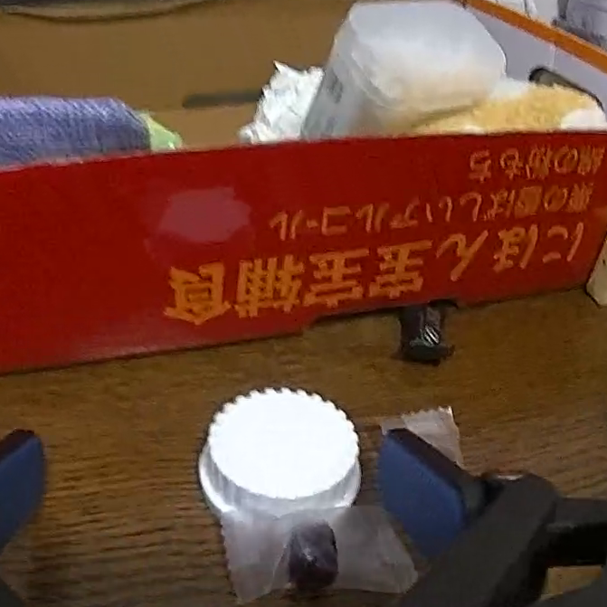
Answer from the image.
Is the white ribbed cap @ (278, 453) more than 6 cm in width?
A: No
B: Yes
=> A
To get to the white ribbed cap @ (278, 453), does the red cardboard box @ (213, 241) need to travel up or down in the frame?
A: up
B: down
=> B
